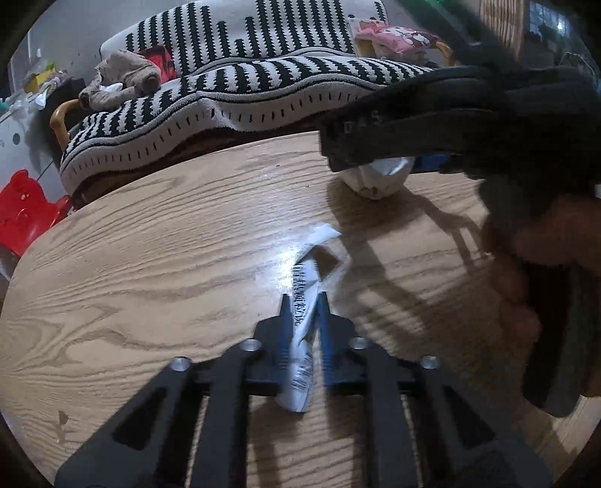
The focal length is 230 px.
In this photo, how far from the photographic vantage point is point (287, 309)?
105mm

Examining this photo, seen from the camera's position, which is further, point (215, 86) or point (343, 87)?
point (343, 87)

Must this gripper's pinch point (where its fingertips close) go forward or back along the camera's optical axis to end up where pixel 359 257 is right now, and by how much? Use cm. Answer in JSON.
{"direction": "forward", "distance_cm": 2.3}

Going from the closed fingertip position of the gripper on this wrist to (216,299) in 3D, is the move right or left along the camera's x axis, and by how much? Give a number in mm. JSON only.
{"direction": "left", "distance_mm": 54}

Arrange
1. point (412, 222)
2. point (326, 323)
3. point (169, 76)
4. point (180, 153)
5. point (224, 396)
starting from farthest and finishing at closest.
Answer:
1. point (169, 76)
2. point (180, 153)
3. point (412, 222)
4. point (326, 323)
5. point (224, 396)

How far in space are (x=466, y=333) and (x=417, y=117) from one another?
0.130 m

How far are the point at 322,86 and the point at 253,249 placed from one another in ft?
2.116

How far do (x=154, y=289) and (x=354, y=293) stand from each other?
141 mm

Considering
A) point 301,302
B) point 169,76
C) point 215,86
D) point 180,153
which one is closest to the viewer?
point 301,302

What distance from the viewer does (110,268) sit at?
15.4 cm

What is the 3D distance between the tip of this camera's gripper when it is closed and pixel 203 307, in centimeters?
6.3

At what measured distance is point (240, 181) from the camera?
215mm

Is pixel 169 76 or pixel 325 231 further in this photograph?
pixel 169 76

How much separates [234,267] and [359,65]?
809 mm

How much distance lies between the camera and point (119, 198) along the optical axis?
0.220 meters

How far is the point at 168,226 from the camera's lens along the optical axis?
182 millimetres

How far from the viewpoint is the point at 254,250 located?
0.161 metres

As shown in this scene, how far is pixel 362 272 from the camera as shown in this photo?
0.481 ft

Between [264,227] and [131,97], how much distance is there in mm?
852

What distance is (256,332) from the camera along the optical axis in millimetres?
89

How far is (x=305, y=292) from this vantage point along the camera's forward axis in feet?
0.394

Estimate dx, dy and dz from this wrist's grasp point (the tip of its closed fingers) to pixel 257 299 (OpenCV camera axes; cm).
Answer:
(-2.7, 0.0, 0.7)

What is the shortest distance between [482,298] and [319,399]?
5.12 inches

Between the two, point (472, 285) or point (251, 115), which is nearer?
point (472, 285)

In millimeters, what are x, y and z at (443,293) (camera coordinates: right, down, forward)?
(96, 34, 132)

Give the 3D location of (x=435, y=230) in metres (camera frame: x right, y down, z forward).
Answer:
(0.110, -0.010, 0.166)

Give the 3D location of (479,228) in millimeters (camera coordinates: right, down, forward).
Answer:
(163, -13, 166)
